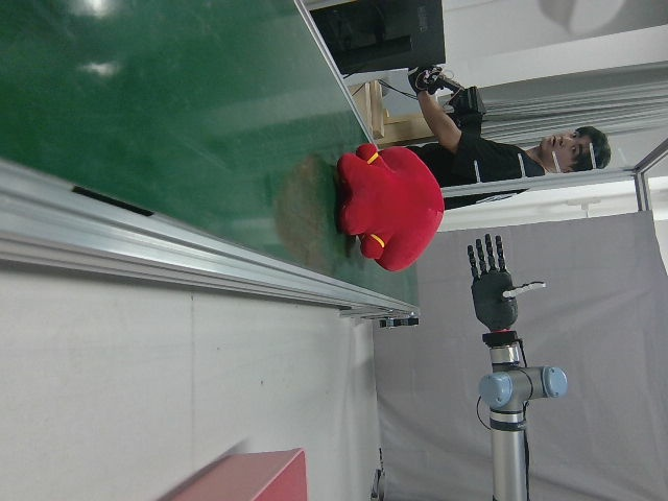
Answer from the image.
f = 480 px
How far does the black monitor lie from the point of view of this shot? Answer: about 48.3 inches
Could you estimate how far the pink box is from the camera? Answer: about 21.9 inches
